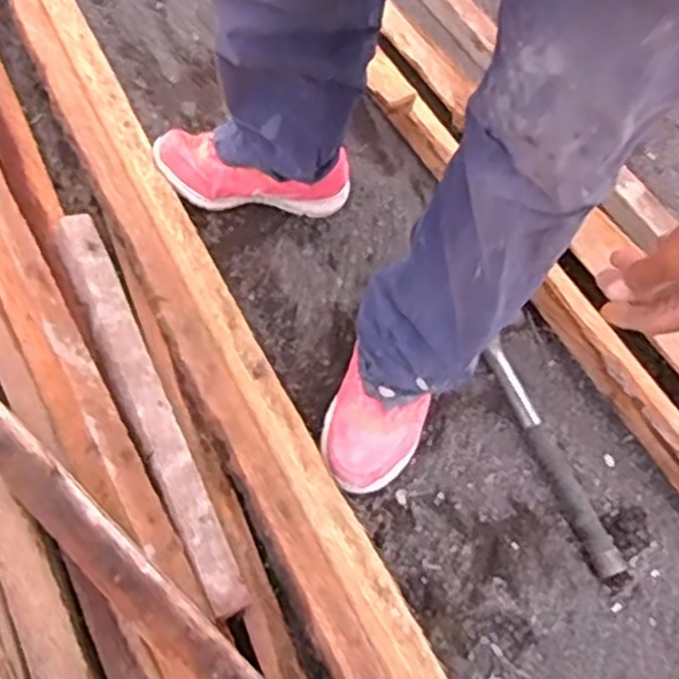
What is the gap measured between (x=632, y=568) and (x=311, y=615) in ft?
1.207

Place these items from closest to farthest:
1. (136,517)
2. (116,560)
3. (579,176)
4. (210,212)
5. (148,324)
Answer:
(579,176), (116,560), (136,517), (148,324), (210,212)

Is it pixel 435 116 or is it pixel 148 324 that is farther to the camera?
pixel 435 116

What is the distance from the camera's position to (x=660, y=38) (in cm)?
50.4

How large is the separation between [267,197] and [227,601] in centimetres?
51.2

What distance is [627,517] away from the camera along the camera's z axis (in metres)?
0.965

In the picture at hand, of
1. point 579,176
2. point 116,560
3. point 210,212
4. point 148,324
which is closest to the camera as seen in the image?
point 579,176

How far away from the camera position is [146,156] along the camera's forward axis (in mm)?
984

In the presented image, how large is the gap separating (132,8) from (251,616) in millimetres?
941

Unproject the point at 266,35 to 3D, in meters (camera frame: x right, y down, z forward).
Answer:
(-0.069, -0.287, 0.707)

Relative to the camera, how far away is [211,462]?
2.838 ft

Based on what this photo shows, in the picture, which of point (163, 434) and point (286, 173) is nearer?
point (163, 434)

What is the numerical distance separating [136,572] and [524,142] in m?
0.492

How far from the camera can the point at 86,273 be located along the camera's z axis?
2.893 feet

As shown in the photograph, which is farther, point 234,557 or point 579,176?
point 234,557

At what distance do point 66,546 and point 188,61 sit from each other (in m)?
0.767

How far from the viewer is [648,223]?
1087 mm

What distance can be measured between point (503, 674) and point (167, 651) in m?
0.367

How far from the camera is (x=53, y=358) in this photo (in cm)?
82.4

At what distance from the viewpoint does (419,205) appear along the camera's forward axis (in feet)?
3.568

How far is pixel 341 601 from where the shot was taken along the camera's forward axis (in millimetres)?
814

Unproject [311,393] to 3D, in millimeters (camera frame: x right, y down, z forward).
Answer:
(-37, 64, 974)

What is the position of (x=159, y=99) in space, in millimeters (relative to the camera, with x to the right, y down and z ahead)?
(-270, -358, 1110)
